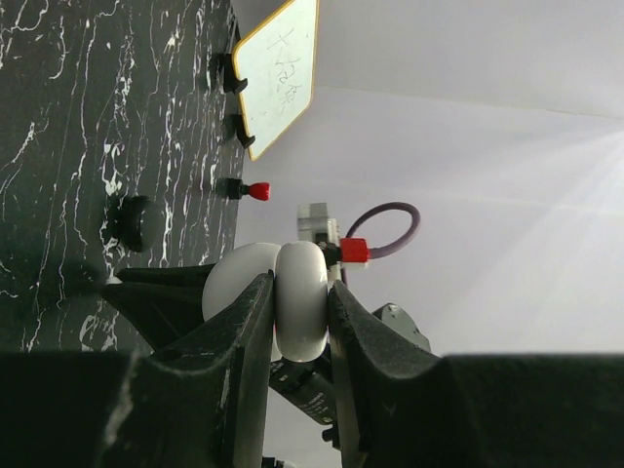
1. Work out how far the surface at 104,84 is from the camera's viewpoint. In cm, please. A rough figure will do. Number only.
28
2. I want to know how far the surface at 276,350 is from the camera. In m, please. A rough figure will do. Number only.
0.15
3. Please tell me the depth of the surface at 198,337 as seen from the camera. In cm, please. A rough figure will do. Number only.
9
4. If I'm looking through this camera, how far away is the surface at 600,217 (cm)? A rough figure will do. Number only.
86
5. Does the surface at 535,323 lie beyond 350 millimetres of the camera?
yes
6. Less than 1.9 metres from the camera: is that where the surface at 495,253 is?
yes
